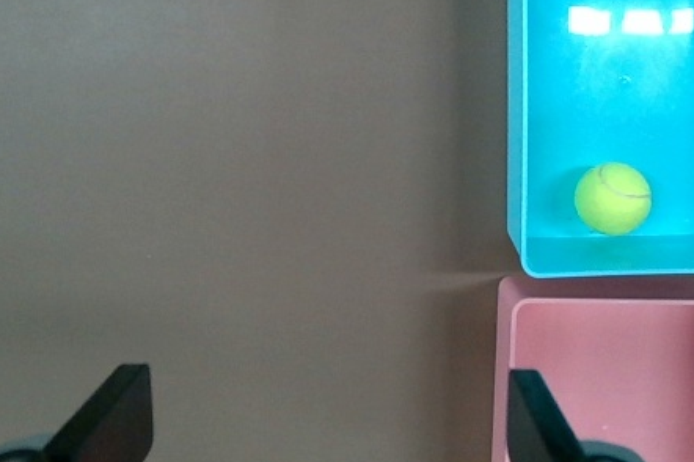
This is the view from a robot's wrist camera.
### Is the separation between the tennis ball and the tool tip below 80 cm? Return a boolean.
true

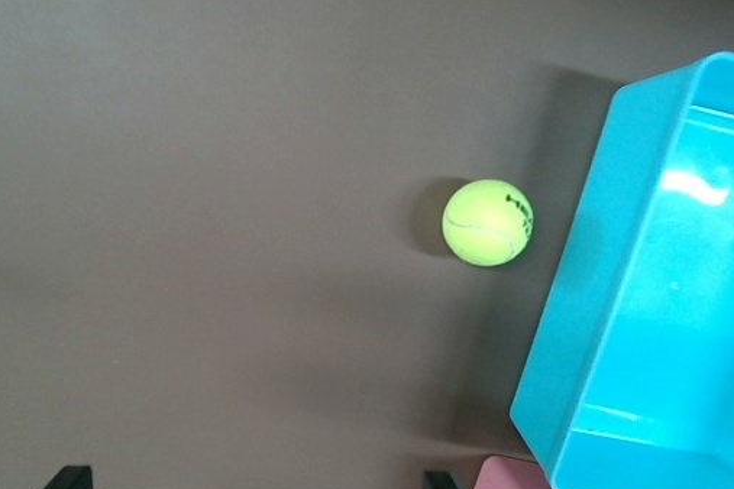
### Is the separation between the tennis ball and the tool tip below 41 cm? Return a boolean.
true

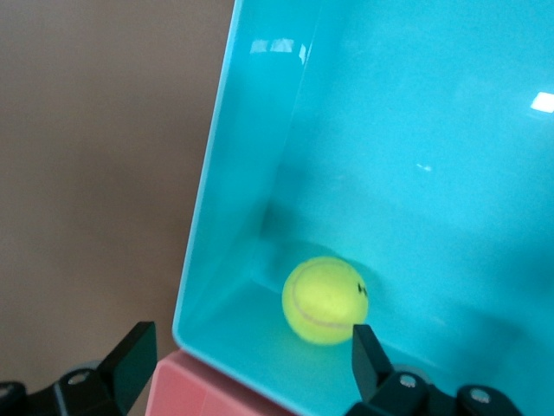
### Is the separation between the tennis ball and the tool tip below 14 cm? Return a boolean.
true

